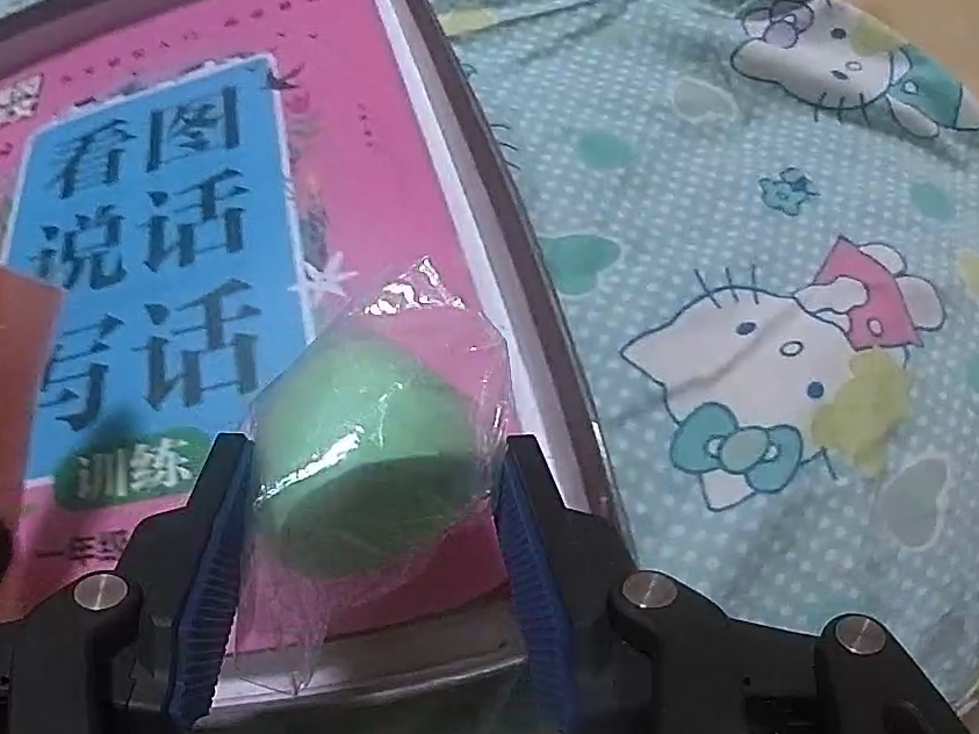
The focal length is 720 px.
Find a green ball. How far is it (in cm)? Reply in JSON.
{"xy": [368, 451], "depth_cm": 10.6}
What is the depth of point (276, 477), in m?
0.111
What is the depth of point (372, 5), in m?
0.288
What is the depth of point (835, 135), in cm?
25.2
